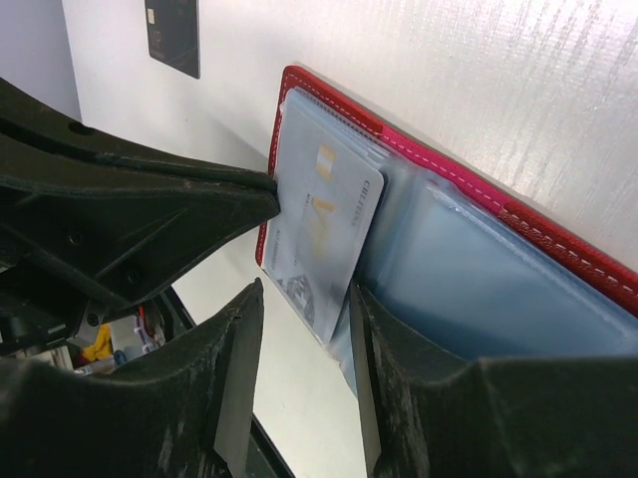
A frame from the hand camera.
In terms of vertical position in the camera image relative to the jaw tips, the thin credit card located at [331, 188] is further up.
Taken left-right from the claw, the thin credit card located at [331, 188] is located 1.0cm to the right.
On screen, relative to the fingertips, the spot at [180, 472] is lower.
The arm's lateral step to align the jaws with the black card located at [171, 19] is 8.2cm to the left.
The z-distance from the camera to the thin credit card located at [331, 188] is 14.0cm.
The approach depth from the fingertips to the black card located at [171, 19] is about 17.1cm.
